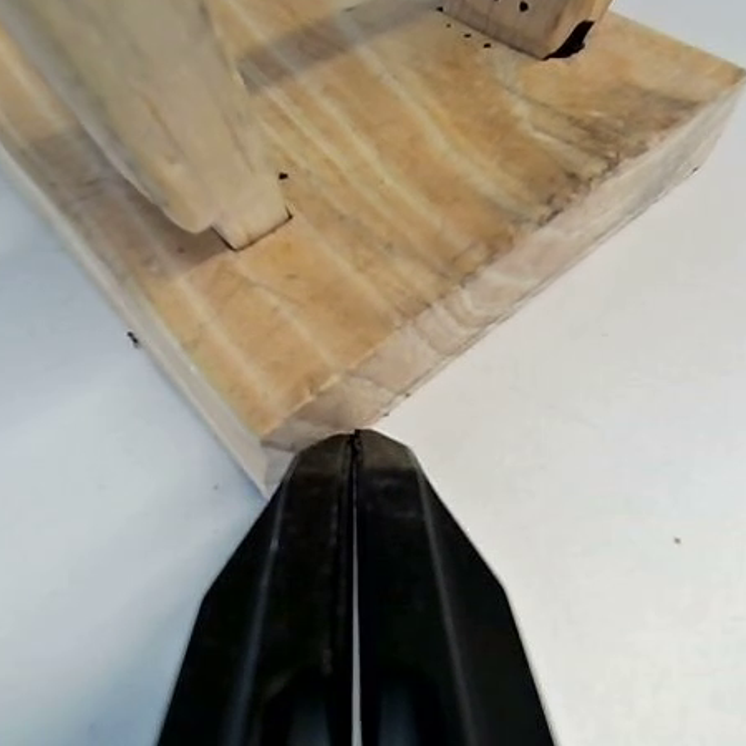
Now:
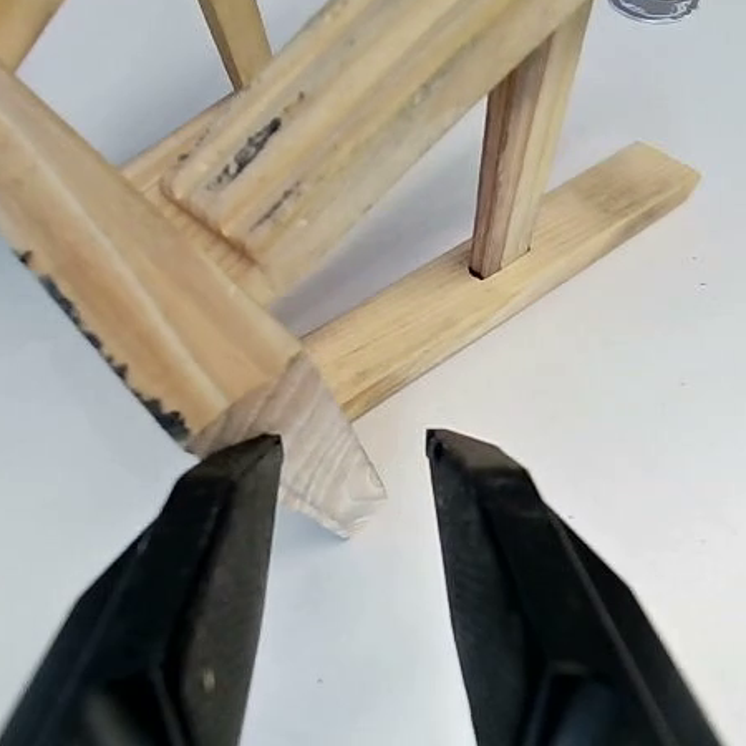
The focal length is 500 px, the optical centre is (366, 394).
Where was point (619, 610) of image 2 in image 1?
on the gripper
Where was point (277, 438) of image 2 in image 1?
on the gripper
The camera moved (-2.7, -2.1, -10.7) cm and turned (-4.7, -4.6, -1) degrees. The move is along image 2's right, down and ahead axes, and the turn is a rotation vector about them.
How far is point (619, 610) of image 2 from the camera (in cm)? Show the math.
Same point in image 1: it moves with the camera, so can't triangulate
Depth by eye ≈ 6.1 cm
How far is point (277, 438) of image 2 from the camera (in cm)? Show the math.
Same point in image 1: it moves with the camera, so can't triangulate
Depth by eye ≈ 10.0 cm
